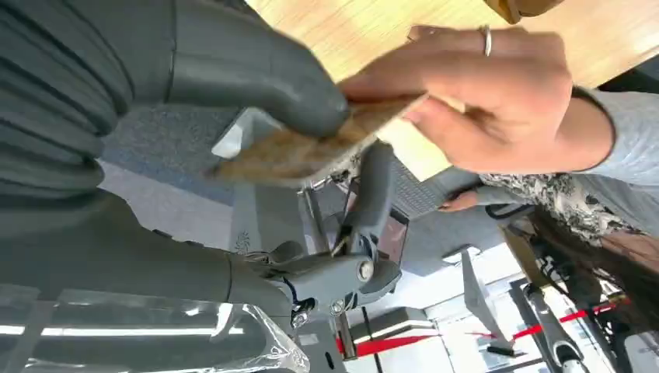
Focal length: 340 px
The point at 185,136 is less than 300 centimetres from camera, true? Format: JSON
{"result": true}

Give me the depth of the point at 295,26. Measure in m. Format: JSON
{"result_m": 0.292}

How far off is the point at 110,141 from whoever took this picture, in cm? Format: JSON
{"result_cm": 119.3}

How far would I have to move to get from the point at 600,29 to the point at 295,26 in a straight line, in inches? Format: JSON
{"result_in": 14.0}

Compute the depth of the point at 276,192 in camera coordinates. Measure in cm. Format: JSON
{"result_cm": 115.0}

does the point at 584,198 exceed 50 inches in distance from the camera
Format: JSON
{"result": false}

